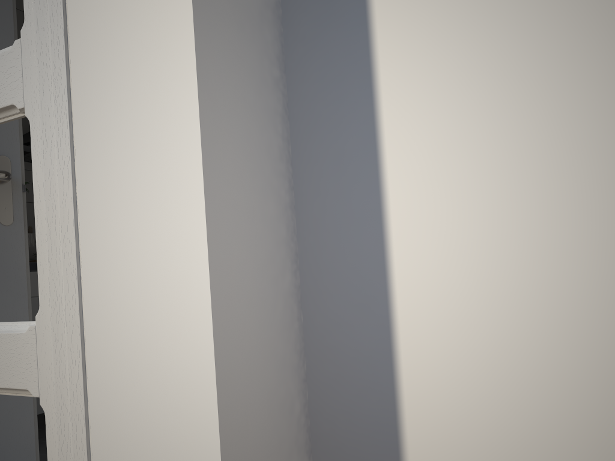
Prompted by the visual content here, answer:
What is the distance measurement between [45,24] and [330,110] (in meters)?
0.40

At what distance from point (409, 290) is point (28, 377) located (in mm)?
586

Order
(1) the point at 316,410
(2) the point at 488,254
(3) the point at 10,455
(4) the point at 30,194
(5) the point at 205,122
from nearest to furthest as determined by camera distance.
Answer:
1. (5) the point at 205,122
2. (2) the point at 488,254
3. (1) the point at 316,410
4. (3) the point at 10,455
5. (4) the point at 30,194

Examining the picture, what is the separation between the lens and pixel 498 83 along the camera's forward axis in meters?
0.64

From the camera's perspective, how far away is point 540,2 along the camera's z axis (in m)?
0.62

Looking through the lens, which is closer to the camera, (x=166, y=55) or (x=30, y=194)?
(x=166, y=55)

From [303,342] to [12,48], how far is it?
2.09 feet

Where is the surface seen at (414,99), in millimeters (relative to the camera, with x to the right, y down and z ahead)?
(138, -197, 690)

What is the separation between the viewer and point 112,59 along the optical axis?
651 mm

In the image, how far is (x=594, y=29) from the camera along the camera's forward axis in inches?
23.5

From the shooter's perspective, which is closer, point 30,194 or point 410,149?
point 410,149

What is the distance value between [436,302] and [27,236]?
1492mm

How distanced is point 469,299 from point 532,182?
0.52ft

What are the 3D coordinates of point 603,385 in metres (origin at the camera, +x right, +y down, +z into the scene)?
(0.33, 0.15, 0.59)

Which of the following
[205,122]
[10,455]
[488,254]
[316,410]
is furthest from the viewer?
[10,455]

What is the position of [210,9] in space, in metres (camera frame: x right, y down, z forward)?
(-0.11, -0.28, 0.62)

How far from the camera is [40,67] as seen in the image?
2.35 ft

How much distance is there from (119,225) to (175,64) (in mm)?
202

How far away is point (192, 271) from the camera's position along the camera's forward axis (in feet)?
1.95

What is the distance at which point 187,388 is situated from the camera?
23.5 inches

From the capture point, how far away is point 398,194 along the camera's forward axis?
0.70m

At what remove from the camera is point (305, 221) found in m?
0.76

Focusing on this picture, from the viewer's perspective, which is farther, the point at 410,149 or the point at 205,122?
the point at 410,149
